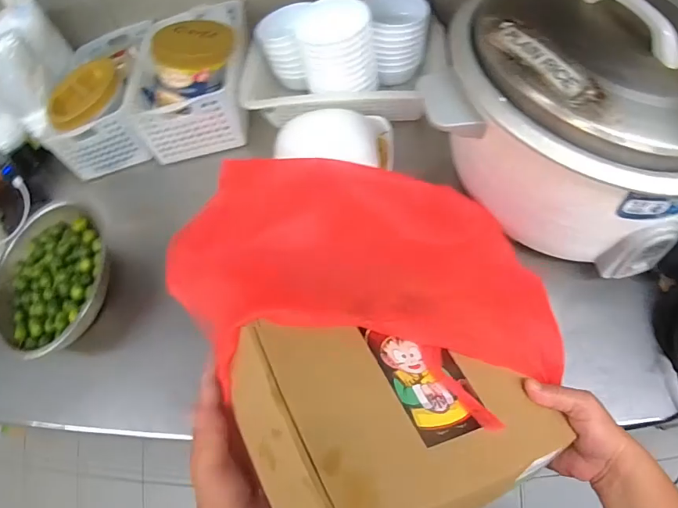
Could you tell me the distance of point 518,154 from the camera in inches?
18.39

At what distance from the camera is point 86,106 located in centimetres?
68.4

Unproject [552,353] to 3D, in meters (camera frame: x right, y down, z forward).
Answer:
(0.198, 0.091, 0.411)

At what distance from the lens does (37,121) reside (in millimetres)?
744

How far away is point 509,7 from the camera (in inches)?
18.97

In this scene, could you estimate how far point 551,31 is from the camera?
0.429 m

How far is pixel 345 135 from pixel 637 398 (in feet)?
1.768

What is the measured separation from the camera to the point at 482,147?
52.2cm

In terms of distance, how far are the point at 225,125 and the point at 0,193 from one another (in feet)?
1.893

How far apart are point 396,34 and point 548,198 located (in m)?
0.366

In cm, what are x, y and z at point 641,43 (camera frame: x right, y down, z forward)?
(31.1, -24.4, 41.4)

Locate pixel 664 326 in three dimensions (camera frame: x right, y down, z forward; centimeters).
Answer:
(43.6, 9.0, 53.8)

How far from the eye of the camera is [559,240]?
0.556 m

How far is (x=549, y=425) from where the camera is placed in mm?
375

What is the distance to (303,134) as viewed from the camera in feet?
2.246
